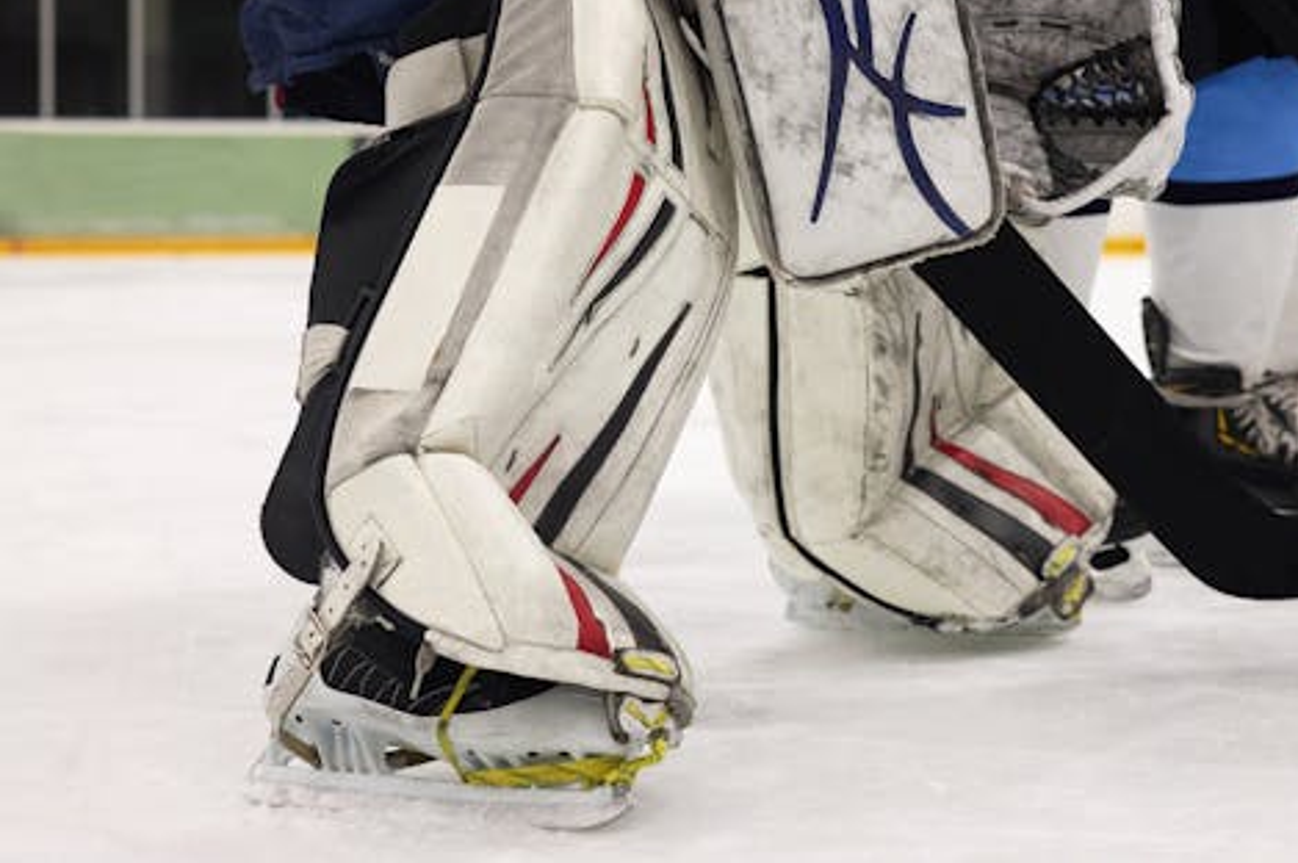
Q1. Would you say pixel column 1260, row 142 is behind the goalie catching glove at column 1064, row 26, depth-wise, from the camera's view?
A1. Yep

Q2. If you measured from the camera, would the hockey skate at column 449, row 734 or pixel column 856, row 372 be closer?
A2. The hockey skate at column 449, row 734

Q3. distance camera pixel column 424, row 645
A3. Approximately 2978 millimeters

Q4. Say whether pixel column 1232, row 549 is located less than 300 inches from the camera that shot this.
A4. Yep

